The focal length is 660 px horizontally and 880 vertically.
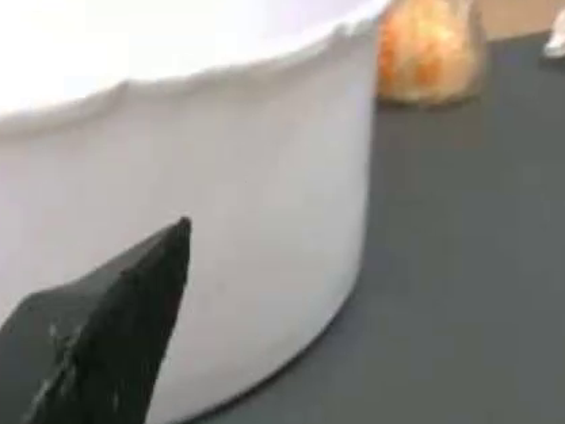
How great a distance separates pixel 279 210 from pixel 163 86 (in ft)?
0.168

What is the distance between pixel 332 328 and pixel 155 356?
144mm

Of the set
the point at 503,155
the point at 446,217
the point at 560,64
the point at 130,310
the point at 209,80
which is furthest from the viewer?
the point at 560,64

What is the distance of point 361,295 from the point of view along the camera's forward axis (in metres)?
0.270

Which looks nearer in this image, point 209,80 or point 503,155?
point 209,80

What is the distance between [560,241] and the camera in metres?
0.280

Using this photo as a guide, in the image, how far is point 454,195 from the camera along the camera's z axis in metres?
0.331

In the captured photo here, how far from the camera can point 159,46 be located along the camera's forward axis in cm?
36.2

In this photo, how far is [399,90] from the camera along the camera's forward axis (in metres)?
0.435

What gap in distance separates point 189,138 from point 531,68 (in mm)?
371

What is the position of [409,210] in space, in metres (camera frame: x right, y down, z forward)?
(0.064, -0.001, 0.324)

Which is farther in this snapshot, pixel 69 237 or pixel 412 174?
pixel 412 174

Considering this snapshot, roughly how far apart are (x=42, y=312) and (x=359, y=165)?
0.517 feet

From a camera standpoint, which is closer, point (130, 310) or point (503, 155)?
point (130, 310)

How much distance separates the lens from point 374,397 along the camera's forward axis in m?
0.220

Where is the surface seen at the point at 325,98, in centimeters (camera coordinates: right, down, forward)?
(1.4, -2.6, 20.6)

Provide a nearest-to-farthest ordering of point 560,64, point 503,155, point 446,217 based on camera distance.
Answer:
1. point 446,217
2. point 503,155
3. point 560,64

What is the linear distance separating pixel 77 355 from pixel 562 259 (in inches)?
8.98

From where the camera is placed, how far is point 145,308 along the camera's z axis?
0.112 metres

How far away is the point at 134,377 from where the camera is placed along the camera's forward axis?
0.356 ft

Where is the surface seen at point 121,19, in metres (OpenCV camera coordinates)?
(-0.081, -0.074, 0.361)

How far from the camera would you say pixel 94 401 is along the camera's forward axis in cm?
9.7
